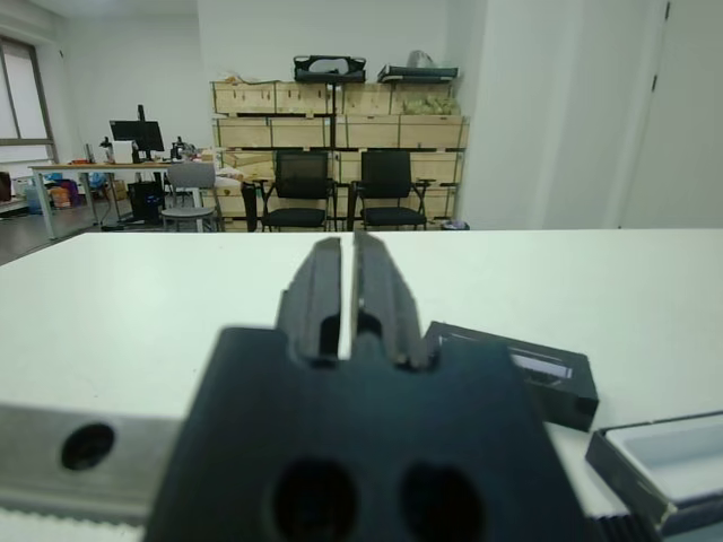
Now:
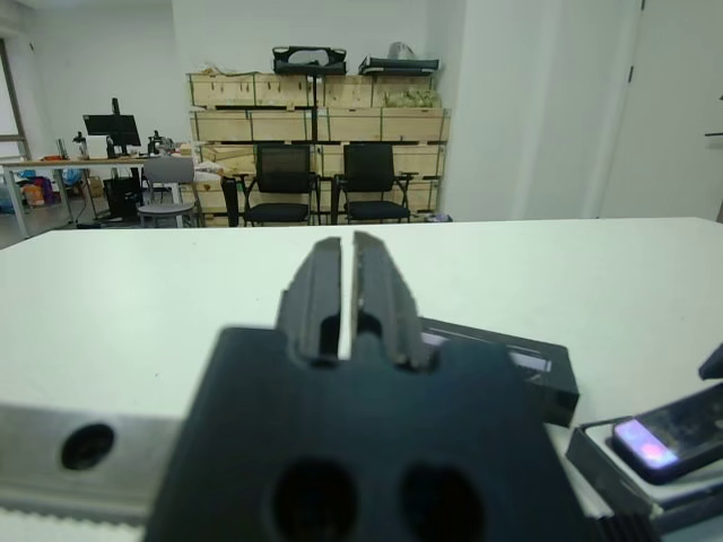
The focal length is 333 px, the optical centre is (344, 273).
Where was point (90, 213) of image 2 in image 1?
[114, 216]
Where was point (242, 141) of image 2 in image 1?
[262, 148]
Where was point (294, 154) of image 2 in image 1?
[312, 160]
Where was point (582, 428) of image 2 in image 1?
[601, 432]
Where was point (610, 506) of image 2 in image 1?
[626, 505]
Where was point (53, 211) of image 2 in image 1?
[79, 213]
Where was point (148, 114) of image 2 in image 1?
[172, 120]
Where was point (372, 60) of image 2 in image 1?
[391, 68]
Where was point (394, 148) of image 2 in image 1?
[412, 155]
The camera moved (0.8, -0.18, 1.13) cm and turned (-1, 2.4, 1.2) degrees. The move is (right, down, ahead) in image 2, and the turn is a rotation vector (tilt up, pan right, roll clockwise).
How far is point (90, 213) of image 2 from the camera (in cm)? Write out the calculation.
Same point in image 1: (114, 216)
Lens distortion: small
With the camera's turn undone = (114, 216) rotated by (1, -2.4, -1.2) degrees = (91, 213)
Disparity in x = 91 - 90 = 1 px, too small to triangulate
Depth ≈ 325.9 cm
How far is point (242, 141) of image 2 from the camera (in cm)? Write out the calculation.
Same point in image 1: (262, 148)
Lens distortion: small
With the camera's turn undone = (262, 148) rotated by (1, -2.4, -1.2) degrees = (244, 142)
Disparity in x = 244 - 242 = 2 px, too small to triangulate
Depth ≈ 263.0 cm
